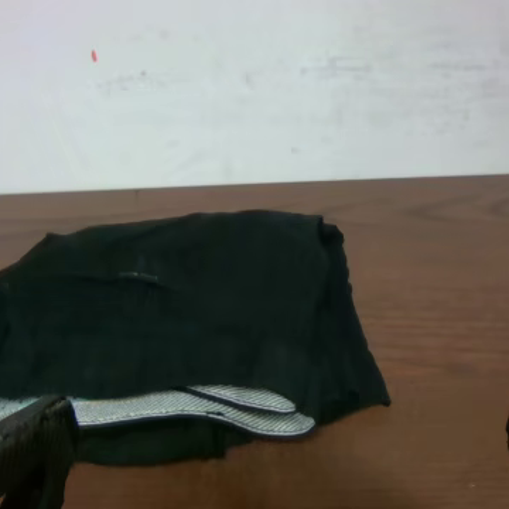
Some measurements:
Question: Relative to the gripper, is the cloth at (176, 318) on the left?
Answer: Yes

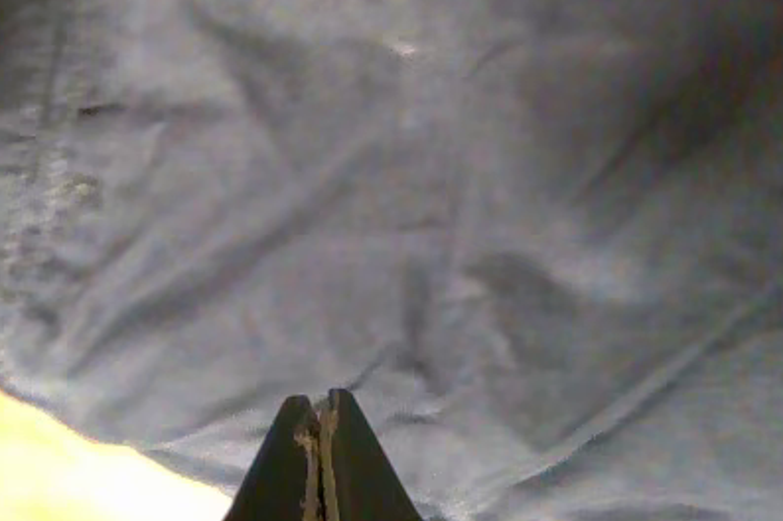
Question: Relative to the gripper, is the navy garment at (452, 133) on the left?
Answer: No

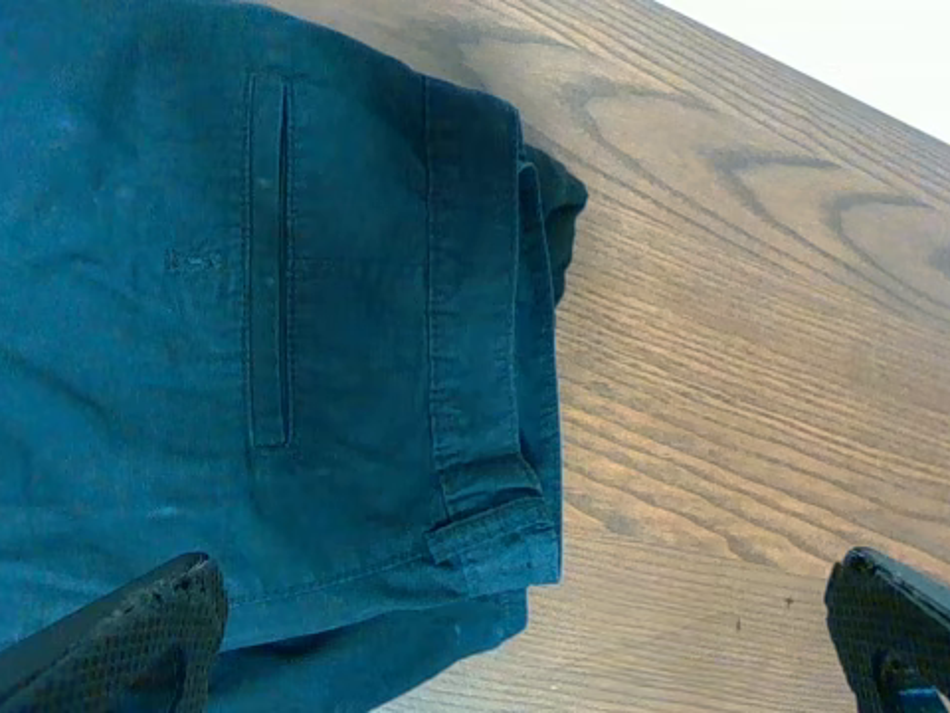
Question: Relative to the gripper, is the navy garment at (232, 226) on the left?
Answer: Yes

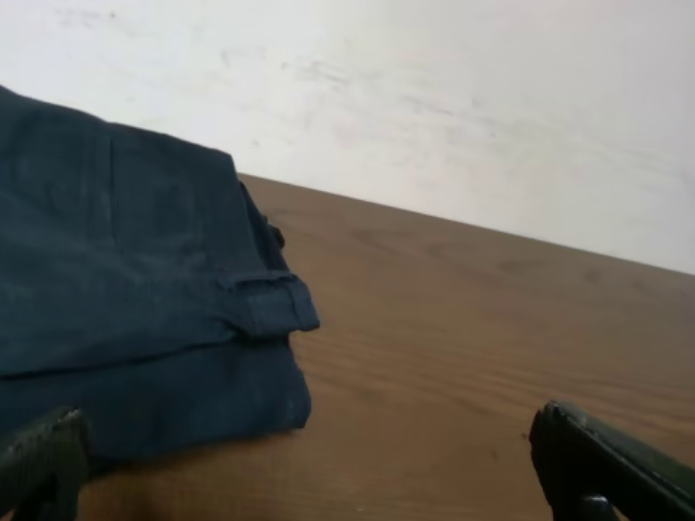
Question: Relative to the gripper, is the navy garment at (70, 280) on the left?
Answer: Yes

